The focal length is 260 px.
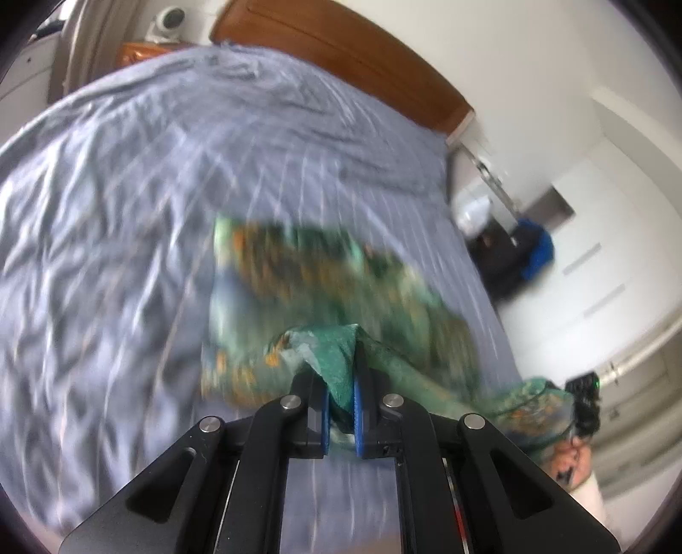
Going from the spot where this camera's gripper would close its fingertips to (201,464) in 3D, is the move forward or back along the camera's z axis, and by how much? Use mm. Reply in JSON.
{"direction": "back", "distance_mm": 85}

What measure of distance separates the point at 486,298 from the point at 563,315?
4.832 feet

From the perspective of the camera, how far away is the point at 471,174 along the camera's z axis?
5.242 feet

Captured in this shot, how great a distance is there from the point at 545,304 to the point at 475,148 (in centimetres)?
143.5

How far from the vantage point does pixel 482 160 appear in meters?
1.772

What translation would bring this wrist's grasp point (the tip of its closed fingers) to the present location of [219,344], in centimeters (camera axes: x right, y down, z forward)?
(-13.1, 3.4, 13.3)

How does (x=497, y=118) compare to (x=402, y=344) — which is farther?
(x=497, y=118)

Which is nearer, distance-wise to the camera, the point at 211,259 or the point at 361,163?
the point at 211,259

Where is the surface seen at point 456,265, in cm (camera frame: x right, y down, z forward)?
(41.4, -5.9, 86.1)

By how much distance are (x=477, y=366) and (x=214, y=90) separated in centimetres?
106.1

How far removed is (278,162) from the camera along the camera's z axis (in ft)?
1.894

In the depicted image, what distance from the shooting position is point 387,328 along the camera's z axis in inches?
16.18

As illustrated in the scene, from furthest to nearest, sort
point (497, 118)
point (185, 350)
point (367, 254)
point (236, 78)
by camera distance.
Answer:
point (497, 118) → point (236, 78) → point (367, 254) → point (185, 350)

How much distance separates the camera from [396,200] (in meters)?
0.879

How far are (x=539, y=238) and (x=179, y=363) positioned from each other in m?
2.064

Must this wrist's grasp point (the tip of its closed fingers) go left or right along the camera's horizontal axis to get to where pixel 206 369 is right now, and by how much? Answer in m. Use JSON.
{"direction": "left", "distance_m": 0.145}

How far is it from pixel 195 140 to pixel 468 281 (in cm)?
90.8

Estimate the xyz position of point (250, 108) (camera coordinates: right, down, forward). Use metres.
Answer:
(-0.276, -0.546, 0.664)

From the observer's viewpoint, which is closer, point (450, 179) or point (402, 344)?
point (402, 344)

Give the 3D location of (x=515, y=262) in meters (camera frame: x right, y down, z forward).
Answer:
(1.263, -0.145, 1.574)

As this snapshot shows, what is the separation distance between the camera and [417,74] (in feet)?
4.153

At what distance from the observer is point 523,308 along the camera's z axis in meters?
1.909

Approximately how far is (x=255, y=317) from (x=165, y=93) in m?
0.673

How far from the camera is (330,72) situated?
1.252m

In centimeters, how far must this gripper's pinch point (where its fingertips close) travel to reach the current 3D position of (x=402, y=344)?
31.0

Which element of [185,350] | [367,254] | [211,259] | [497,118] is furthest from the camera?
[497,118]

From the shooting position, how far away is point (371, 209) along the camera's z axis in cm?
71.5
